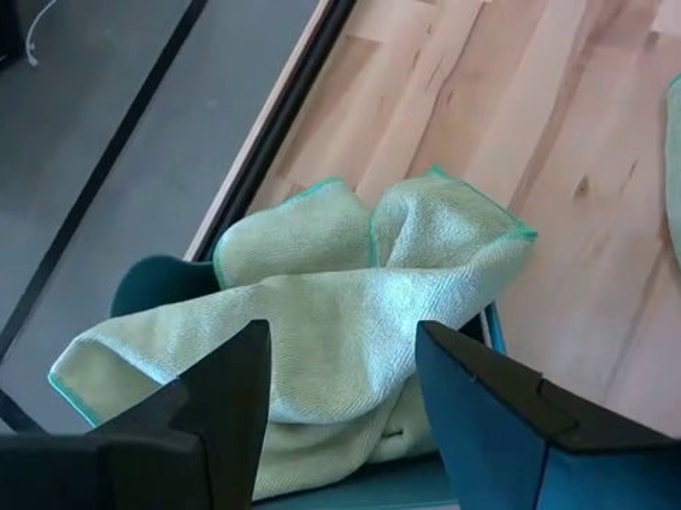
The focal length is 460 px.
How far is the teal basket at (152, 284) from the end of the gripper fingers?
The gap is 288 millimeters.
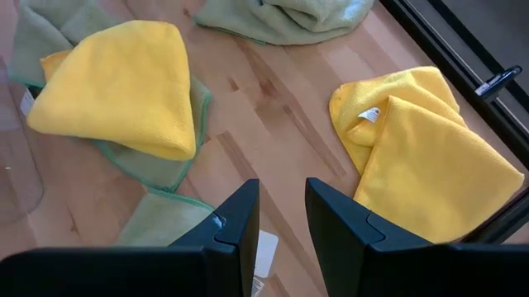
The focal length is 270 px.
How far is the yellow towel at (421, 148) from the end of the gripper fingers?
The gap is 287 millimeters.
